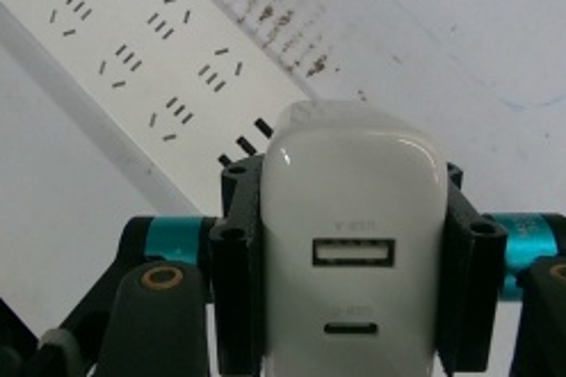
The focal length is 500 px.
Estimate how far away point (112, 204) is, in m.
0.302
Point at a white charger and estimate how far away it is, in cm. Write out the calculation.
Location: (354, 167)
Edges: (265, 257), (437, 257)
Span in the image = 437 - 265 = 172 px
Physical span: about 3.0 cm
Depth = focal length * physical span / span in the image = 500 * 3.0 / 172 = 8.7 cm
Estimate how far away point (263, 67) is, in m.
0.273
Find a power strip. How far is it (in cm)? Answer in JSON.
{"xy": [149, 46], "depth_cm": 27.6}
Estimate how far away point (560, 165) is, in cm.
28.9
